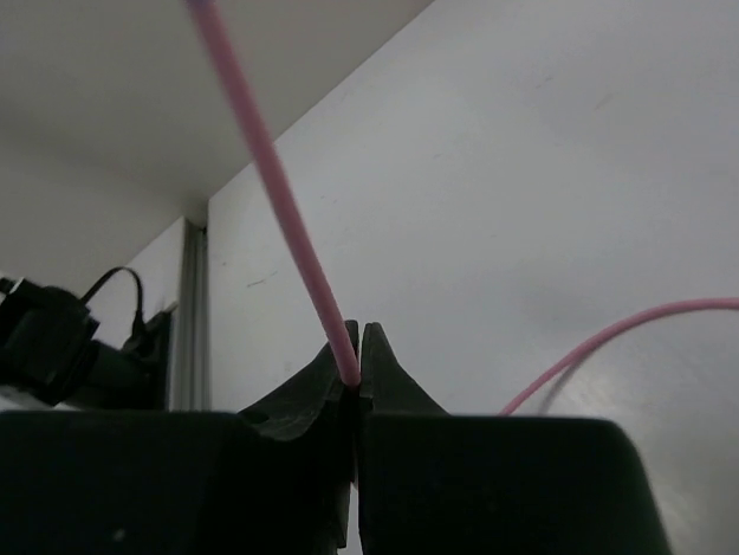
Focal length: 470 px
When you look at this picture and think about how far things are from the camera, which would you say is nearer, the spot at pixel x=375, y=355 or the spot at pixel x=433, y=211? Answer: The spot at pixel x=375, y=355
If I'm looking through this camera, how far away is the spot at pixel x=449, y=405? Answer: 25.7 centimeters
Does the spot at pixel x=107, y=260 appear closer to the camera than the spot at pixel x=467, y=91 in this picture? Answer: No
